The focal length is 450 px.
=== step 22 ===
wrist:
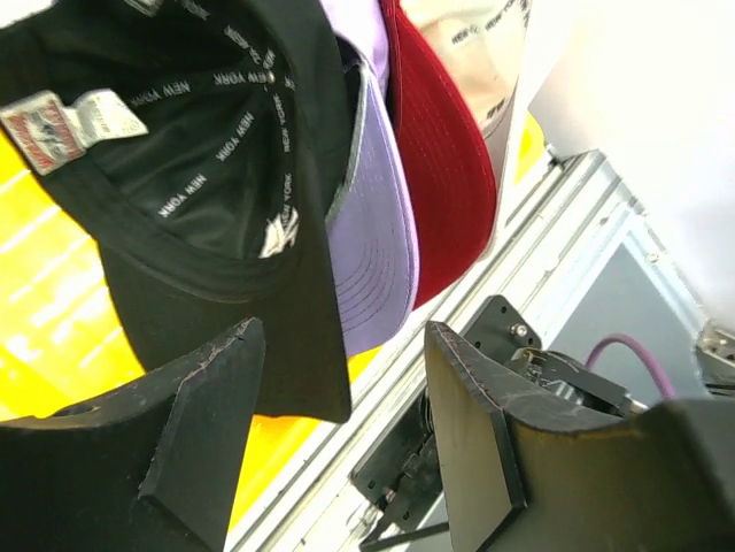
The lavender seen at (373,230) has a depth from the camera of 22.8 cm.
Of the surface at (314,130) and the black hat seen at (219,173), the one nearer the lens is the surface at (314,130).
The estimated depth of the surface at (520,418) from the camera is 6.9 cm.
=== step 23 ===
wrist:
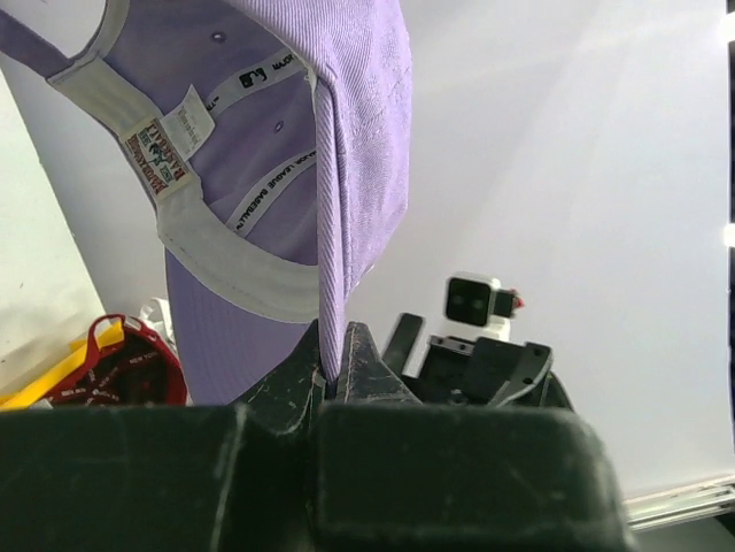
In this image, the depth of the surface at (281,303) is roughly 18.7 cm.
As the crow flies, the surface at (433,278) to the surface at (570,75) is 34.5 cm.
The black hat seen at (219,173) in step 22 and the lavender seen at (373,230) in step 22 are 12.4 cm apart.
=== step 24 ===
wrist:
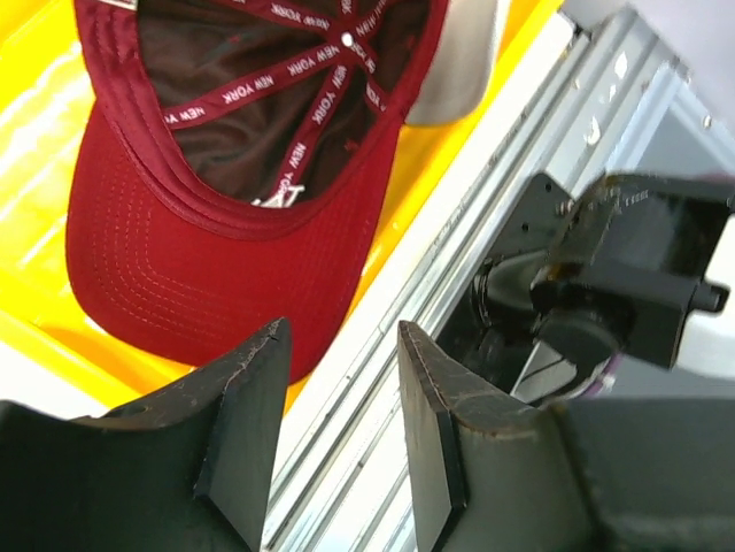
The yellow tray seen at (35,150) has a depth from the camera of 24.6 cm.
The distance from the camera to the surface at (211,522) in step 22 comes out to 9.9 cm.
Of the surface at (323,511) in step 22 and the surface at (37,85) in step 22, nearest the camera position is the surface at (37,85) in step 22.
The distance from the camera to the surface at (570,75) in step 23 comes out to 62.7 cm.
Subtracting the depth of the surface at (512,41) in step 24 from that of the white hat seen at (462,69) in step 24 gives -5.6 cm.
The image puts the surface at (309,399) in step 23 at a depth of 8.3 cm.
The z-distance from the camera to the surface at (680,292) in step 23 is 72.3 cm.
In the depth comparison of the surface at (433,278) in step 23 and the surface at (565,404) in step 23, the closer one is the surface at (565,404) in step 23.
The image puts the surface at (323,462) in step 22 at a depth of 33.7 cm.
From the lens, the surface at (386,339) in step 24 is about 30.1 cm away.
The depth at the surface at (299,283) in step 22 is 22.6 cm.
